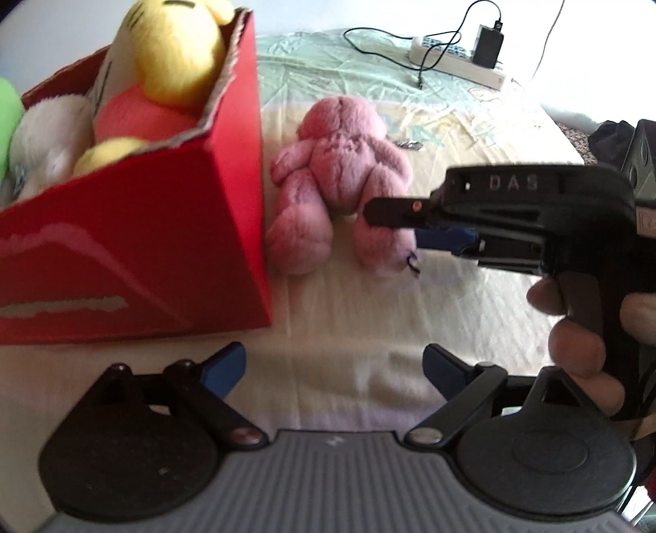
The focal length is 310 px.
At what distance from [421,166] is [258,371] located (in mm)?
212

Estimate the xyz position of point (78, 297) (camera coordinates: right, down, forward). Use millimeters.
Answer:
(-123, 12, 104)

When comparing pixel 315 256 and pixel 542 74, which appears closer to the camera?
pixel 315 256

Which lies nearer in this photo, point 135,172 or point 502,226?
point 135,172

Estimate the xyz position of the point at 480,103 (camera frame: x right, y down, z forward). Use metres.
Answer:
(0.193, -0.230, 0.335)

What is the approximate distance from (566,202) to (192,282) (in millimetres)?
145

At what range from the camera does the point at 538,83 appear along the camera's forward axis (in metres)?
0.53

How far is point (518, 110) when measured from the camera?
34.3 centimetres

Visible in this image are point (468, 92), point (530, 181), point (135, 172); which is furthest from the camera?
point (468, 92)

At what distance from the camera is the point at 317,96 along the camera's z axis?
307mm

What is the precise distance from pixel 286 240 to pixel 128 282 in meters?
0.09

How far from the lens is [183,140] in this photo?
0.208ft

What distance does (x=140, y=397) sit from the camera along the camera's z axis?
0.227ft

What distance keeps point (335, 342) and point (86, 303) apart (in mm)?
137

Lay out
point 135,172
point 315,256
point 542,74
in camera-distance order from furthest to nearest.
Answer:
point 542,74, point 315,256, point 135,172

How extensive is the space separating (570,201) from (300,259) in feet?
0.44

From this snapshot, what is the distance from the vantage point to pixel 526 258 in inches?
6.20

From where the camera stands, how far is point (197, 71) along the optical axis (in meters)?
0.09

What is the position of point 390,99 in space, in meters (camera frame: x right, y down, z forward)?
(0.060, -0.203, 0.312)

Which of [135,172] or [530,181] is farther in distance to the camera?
[530,181]

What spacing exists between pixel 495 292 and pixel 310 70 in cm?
35.7

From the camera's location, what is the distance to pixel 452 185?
4.46 inches

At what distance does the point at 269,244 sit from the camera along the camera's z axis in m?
0.17
